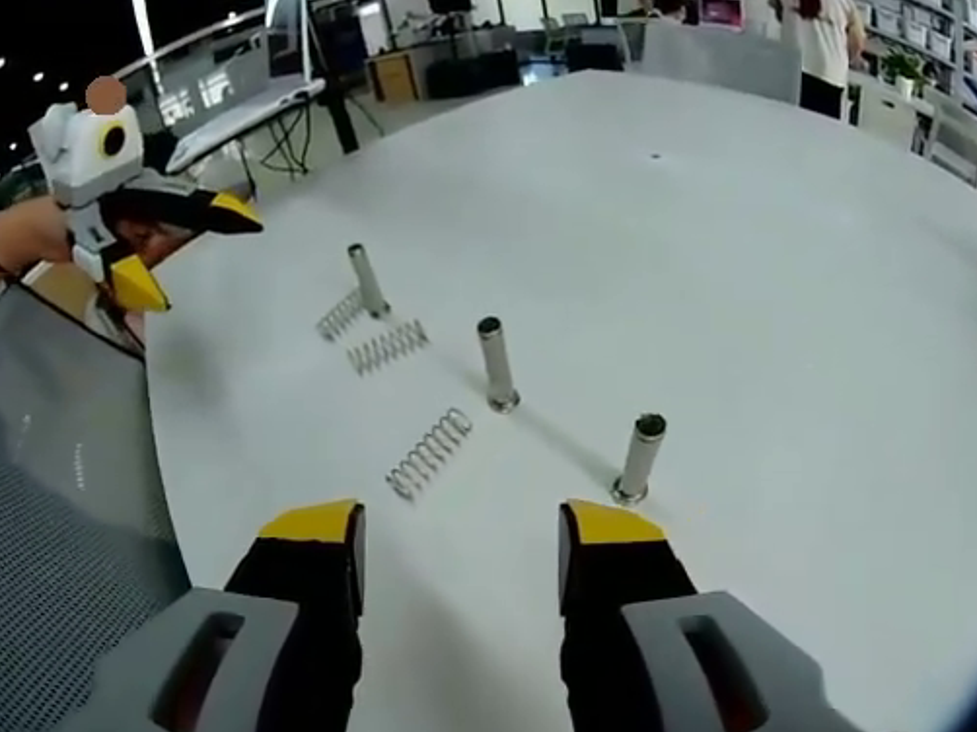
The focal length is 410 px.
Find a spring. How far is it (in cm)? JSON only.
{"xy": [398, 343], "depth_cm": 27.7}
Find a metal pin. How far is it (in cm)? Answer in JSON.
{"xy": [501, 394], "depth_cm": 21.1}
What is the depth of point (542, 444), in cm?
19.6
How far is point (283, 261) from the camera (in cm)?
41.6
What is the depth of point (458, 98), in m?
4.275
